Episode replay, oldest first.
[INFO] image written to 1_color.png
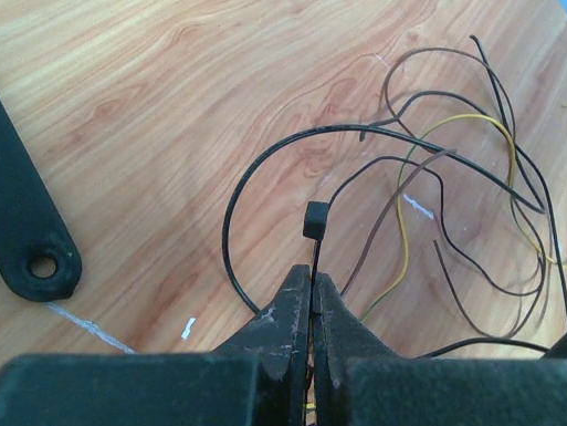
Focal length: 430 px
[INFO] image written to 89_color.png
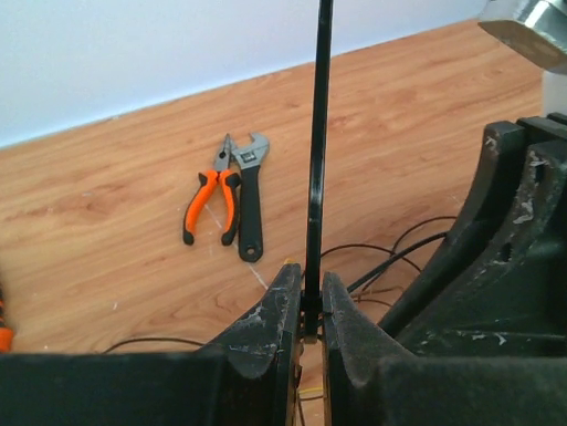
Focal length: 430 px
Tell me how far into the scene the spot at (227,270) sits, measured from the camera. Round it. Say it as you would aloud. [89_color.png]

Forty-three centimetres

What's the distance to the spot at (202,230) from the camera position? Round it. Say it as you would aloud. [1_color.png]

Twenty centimetres

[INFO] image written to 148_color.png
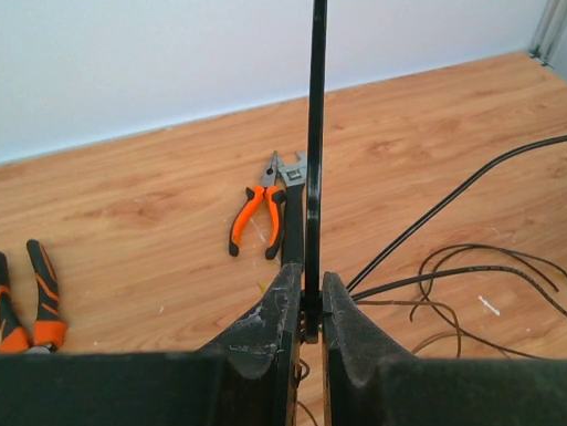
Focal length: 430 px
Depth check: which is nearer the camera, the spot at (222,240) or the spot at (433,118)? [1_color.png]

The spot at (222,240)

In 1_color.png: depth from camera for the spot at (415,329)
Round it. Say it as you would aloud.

Twenty-three centimetres

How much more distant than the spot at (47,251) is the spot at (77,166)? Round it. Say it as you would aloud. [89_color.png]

Eight centimetres

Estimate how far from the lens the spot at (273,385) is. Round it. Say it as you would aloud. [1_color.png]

Four centimetres

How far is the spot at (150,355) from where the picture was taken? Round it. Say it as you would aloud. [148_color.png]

Three centimetres

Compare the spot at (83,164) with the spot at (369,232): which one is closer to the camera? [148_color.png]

The spot at (369,232)

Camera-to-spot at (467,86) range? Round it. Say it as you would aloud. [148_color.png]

Sixty-eight centimetres

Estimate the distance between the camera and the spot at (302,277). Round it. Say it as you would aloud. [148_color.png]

Thirteen centimetres

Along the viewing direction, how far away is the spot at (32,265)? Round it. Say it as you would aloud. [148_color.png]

Forty-five centimetres

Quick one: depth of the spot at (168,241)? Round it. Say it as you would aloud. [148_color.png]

Forty-nine centimetres

